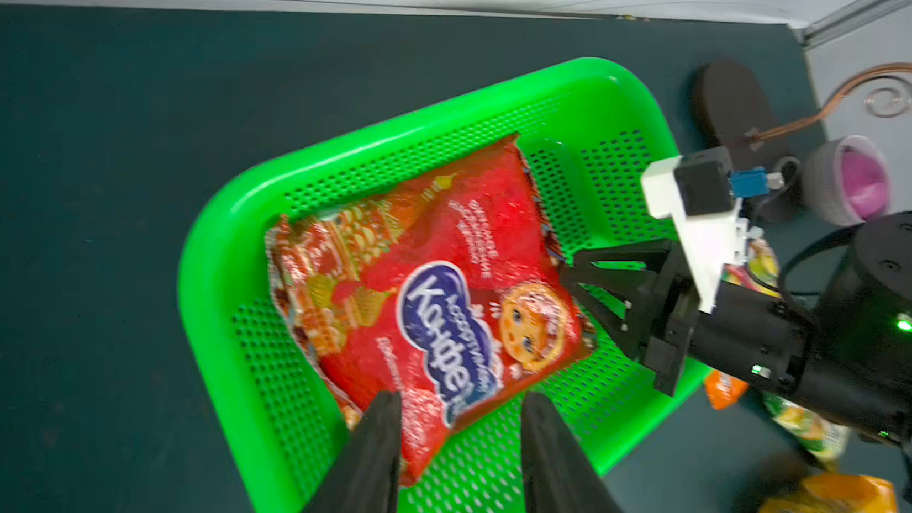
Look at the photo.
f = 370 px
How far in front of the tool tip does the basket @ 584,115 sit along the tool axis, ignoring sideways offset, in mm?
286 millimeters
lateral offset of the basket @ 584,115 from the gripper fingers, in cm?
11.4 centimeters to the right
